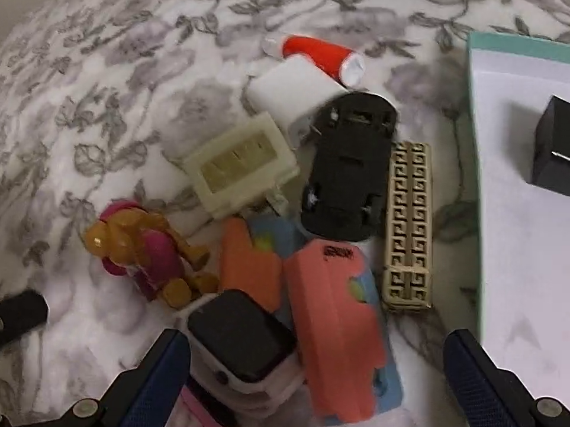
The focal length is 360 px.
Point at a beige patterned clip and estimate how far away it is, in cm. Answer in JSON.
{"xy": [408, 226], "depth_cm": 15.3}
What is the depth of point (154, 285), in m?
0.157
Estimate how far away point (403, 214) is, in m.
0.155
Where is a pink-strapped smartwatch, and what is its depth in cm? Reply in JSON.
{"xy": [242, 345], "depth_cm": 12.3}
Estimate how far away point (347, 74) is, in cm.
19.2
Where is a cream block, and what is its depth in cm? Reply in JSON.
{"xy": [239, 164], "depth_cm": 17.1}
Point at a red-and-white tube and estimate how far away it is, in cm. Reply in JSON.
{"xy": [322, 56], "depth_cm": 19.2}
